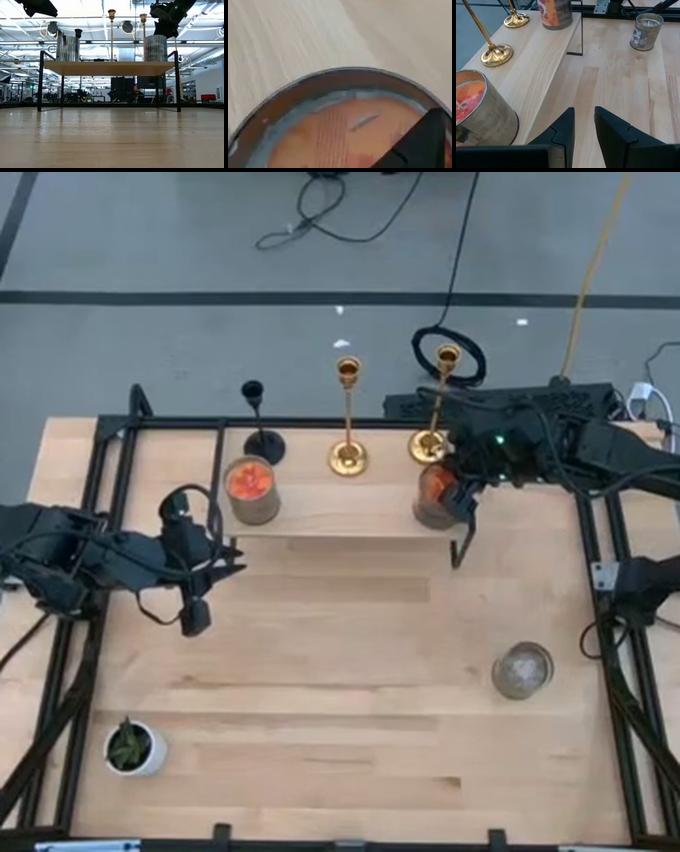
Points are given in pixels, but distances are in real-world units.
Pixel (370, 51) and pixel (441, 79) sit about 4.6 cm from each other.
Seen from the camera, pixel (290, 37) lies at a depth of 21.9 cm.
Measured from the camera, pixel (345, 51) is 20.9 cm away.
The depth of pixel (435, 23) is 20.5 cm.
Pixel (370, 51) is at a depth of 20.6 cm.
